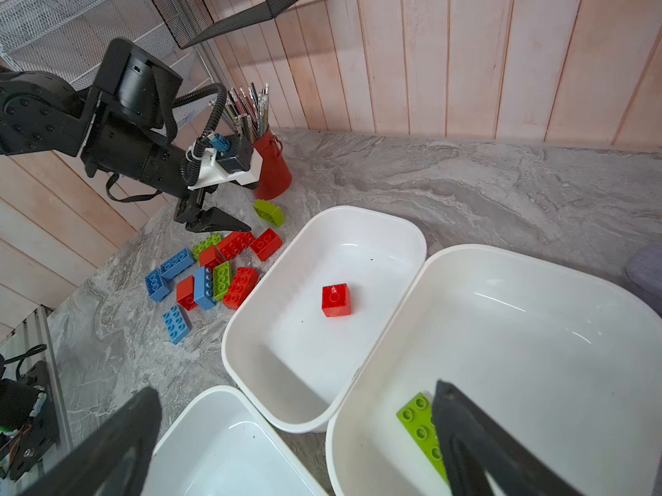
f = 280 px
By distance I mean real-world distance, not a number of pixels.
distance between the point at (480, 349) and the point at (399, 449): 12.0cm
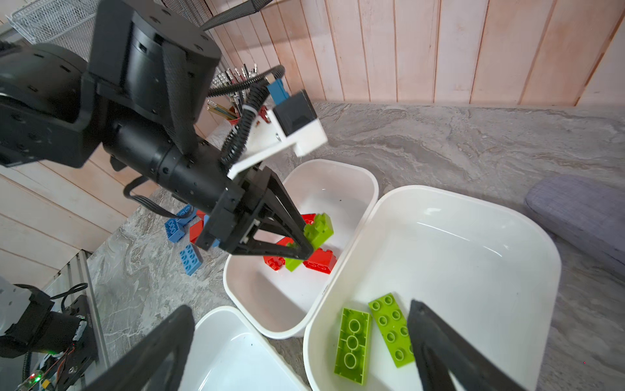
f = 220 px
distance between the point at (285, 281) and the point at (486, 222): 26.9cm
